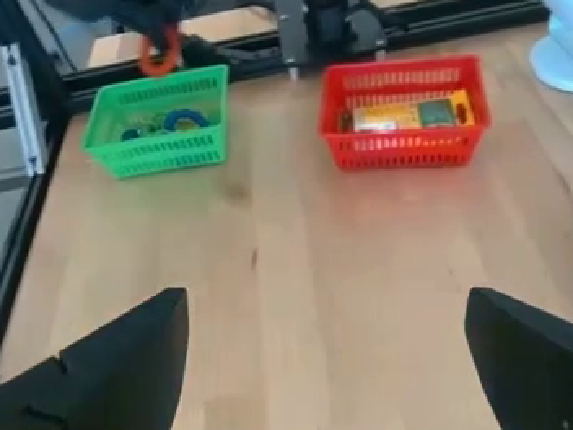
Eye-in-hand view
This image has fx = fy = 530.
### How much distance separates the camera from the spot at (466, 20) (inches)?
26 inches.

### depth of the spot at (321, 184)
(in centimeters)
53 centimeters.

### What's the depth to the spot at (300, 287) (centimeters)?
45 centimeters.

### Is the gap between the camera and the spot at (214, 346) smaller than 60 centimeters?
Yep.

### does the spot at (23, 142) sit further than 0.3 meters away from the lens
Yep.

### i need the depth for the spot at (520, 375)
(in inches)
3 inches.

